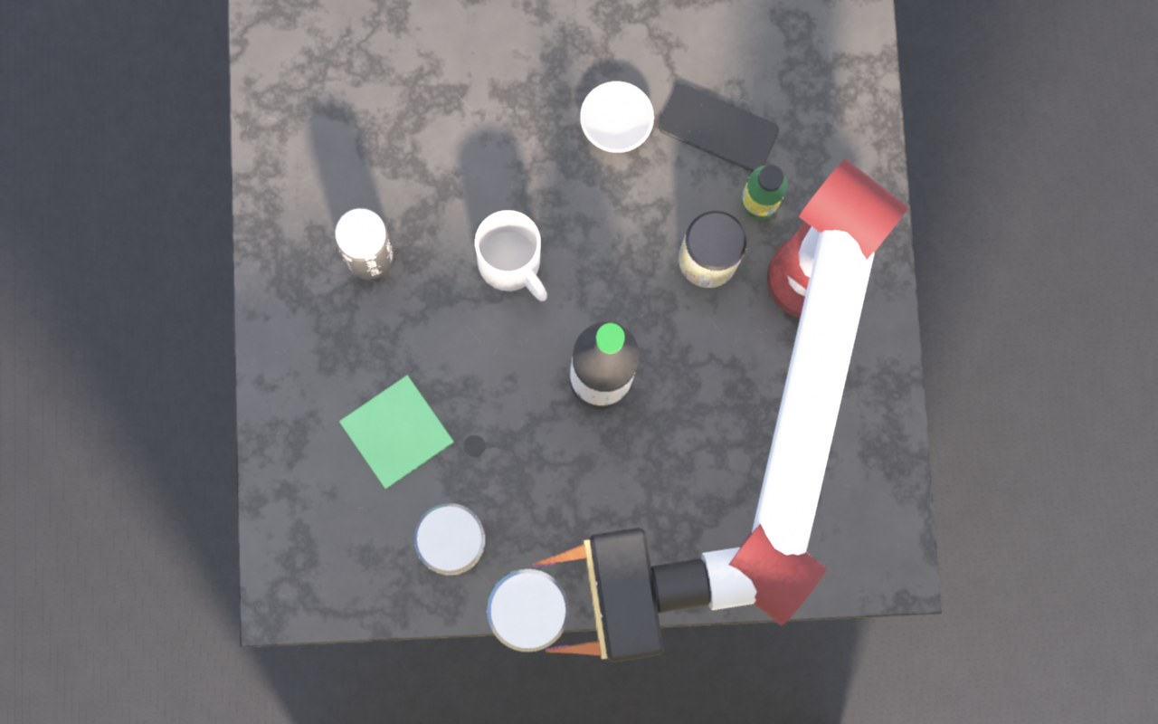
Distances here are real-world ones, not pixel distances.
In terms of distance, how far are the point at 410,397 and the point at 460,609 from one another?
267mm

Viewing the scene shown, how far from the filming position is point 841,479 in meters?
2.321

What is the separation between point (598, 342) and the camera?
2035 millimetres

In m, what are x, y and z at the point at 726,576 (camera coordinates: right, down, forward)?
(0.152, 0.222, 1.946)

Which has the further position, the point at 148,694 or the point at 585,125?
the point at 148,694

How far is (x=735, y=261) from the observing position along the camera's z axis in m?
2.251

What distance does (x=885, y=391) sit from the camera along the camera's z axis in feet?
7.677

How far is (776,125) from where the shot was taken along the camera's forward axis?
238.4 cm

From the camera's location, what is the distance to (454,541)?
7.418 ft

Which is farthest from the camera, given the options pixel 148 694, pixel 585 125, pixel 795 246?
pixel 148 694

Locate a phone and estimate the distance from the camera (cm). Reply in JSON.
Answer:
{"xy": [718, 128], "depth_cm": 238.1}

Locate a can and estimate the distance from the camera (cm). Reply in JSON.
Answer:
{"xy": [527, 610], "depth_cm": 194.3}

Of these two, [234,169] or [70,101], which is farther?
[70,101]

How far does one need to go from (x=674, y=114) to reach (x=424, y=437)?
0.516 metres

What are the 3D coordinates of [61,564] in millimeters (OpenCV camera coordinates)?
(-882, 345, 3206)

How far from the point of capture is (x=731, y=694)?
320.0 cm

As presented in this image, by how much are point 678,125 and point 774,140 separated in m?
0.123

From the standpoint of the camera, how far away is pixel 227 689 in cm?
318.0

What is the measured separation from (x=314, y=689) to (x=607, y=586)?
136.5cm
